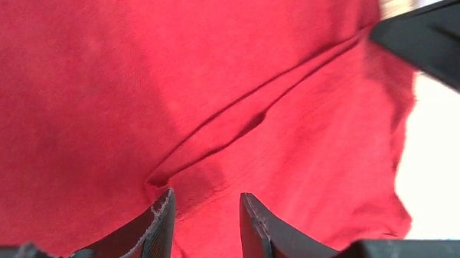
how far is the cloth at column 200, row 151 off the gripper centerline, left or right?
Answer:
left by 0.2 inches
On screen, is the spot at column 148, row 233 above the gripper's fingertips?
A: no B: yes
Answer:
A
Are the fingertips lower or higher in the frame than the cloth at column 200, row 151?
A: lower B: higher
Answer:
A
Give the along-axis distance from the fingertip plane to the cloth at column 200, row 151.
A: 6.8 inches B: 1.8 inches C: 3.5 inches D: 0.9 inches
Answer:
D
